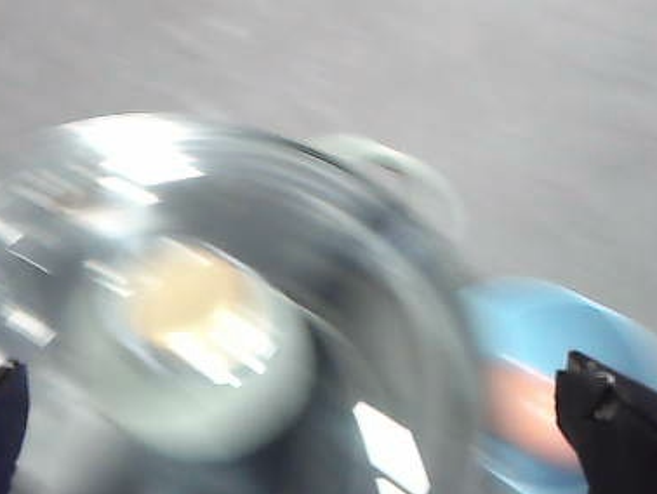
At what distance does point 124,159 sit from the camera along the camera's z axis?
1.091 feet

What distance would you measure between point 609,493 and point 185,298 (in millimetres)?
148

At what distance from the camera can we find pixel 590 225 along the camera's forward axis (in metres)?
0.524

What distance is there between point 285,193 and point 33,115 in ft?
0.793

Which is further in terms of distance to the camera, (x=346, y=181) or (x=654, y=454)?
(x=346, y=181)

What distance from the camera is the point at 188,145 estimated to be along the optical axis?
344mm

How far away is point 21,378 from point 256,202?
0.230m

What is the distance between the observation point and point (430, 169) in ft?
1.742

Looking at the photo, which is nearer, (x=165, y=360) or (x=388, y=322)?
(x=165, y=360)

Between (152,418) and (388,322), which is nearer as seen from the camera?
(152,418)

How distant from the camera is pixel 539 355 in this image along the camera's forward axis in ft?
1.436

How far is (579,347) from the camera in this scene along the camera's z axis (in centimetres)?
43.3

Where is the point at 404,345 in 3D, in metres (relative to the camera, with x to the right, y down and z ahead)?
(0.032, 0.041, 0.336)

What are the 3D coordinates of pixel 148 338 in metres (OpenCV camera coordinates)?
(-0.053, 0.027, 0.231)

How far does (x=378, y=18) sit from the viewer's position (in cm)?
60.6

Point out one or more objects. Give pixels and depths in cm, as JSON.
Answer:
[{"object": "plate", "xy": [562, 315], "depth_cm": 42.6}]

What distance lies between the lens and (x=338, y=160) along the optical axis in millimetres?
353

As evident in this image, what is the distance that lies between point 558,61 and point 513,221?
0.164 meters
